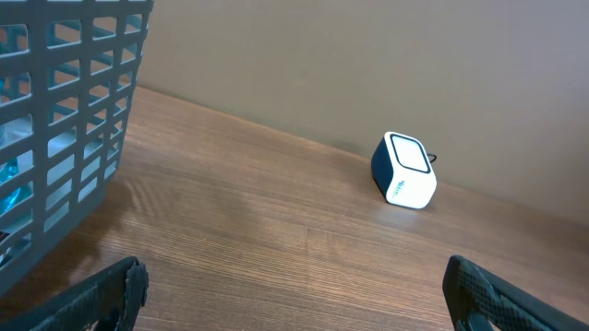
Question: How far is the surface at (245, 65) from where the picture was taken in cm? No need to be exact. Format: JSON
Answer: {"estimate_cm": 59}

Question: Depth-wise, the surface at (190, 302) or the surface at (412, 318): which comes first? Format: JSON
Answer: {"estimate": "surface at (190, 302)"}

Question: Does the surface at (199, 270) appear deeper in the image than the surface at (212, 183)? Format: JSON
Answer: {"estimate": false}

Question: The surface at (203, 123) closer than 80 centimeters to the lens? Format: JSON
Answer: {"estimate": true}

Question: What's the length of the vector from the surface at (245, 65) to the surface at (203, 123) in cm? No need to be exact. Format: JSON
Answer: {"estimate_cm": 14}

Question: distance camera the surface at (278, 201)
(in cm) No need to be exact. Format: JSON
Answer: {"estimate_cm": 42}

